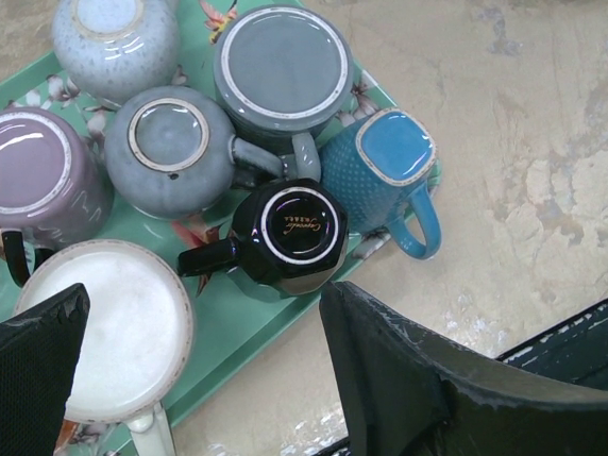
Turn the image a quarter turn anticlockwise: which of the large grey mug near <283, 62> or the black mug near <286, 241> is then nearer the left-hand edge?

the large grey mug

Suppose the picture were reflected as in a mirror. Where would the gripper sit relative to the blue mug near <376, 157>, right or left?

right

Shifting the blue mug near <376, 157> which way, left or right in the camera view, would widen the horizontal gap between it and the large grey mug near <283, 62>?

right

